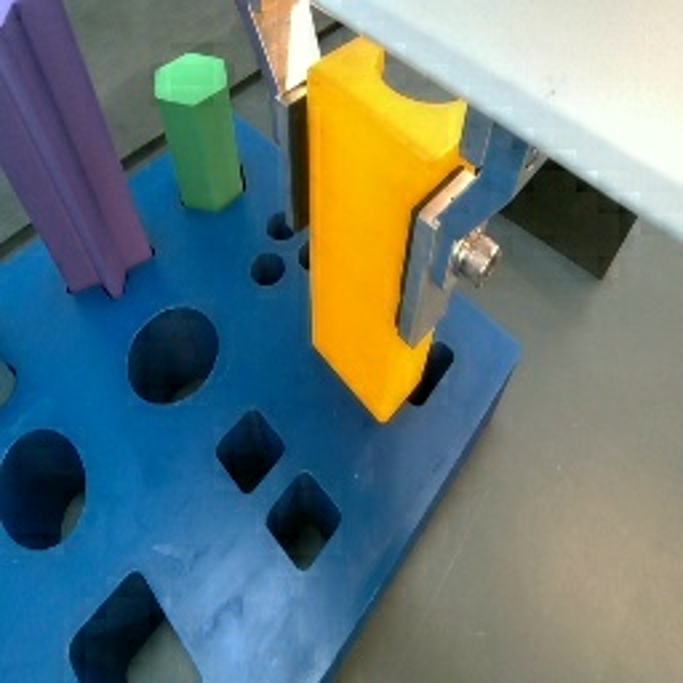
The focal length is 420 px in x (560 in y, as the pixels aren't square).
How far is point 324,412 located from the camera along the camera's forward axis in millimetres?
186

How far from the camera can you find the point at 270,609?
0.492 feet

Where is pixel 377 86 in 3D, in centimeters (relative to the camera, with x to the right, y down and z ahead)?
(1.3, -5.6, 12.0)

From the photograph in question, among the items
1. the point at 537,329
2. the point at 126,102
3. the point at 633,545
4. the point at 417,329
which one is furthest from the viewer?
the point at 126,102

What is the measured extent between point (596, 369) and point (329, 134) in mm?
216

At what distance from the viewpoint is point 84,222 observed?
0.614ft

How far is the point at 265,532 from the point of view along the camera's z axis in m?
0.162

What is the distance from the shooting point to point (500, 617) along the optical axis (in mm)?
194

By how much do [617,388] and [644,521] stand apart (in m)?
0.062

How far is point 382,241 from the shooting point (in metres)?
0.131

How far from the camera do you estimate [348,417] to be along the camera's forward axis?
0.606 ft

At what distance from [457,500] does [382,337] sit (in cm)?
10.3

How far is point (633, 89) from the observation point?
0.061 metres

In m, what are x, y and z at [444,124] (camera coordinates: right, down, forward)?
(0.030, -0.046, 0.115)

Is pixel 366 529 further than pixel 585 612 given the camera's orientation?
No

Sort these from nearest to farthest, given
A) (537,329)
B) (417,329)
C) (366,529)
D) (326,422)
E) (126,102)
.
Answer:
(417,329) → (366,529) → (326,422) → (537,329) → (126,102)

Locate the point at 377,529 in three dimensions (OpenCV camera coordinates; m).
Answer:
(0.017, 0.054, 0.163)

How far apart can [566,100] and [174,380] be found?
0.727 ft

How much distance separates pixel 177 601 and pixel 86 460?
0.208ft

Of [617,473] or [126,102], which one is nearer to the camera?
[617,473]

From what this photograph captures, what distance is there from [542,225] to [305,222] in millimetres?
219

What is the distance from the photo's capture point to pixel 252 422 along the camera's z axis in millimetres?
191

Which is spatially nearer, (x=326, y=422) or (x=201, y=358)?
(x=326, y=422)
